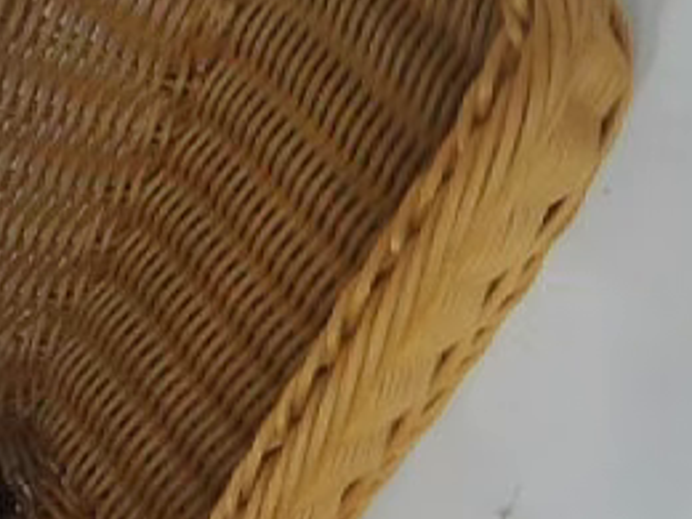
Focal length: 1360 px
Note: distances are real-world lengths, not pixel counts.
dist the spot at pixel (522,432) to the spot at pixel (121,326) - 15 cm
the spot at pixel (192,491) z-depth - 40 cm
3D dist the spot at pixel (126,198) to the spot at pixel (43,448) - 9 cm
